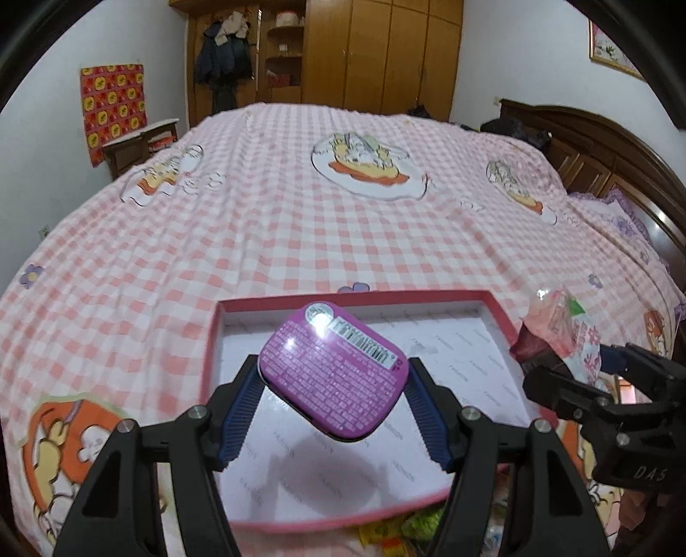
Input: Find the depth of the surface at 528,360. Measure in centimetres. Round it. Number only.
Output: 10
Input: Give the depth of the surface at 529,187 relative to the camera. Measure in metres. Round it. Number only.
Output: 0.75
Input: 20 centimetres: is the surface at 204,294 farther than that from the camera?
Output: yes
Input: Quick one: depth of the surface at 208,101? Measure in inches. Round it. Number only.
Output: 90
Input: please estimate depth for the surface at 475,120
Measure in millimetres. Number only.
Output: 1847
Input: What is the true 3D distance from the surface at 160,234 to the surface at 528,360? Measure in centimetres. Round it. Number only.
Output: 45
